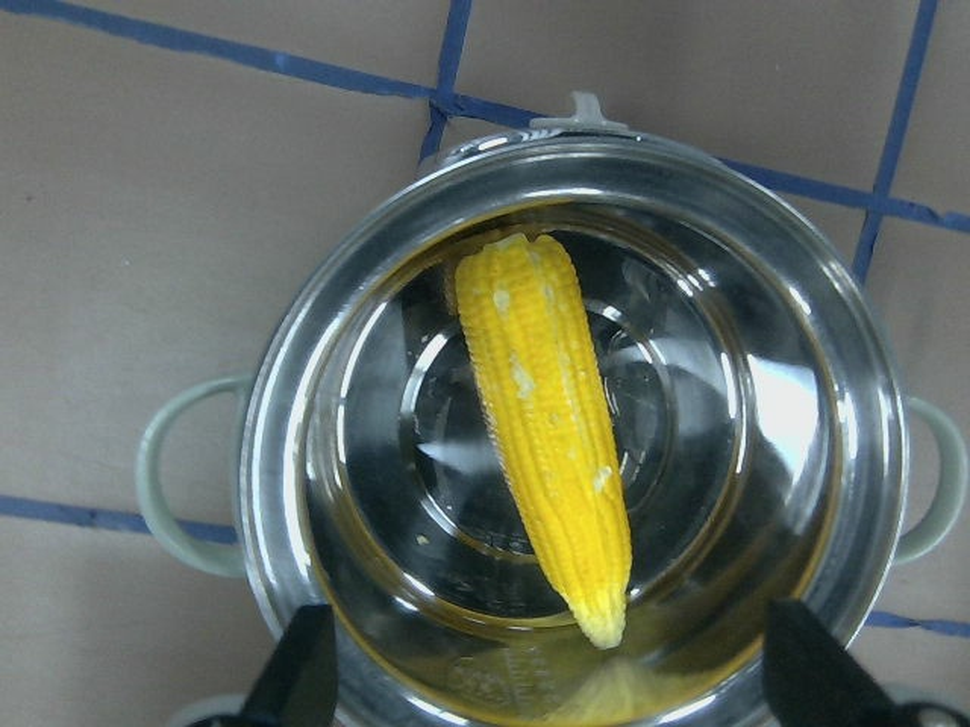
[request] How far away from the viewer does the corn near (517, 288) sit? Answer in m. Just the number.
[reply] 0.275
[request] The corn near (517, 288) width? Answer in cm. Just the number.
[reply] 4.8
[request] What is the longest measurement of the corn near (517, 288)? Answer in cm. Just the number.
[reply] 18.5
